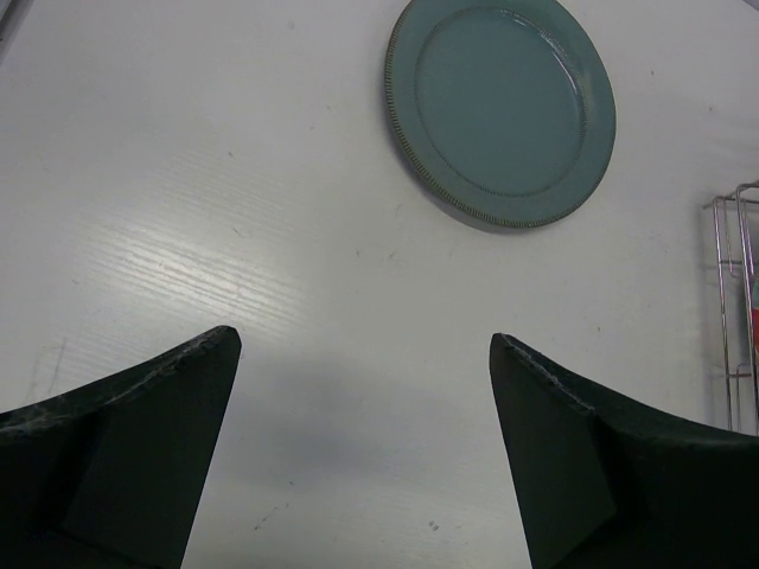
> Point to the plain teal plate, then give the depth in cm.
(501, 109), 38.5 cm
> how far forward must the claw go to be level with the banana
I can't spot any banana.
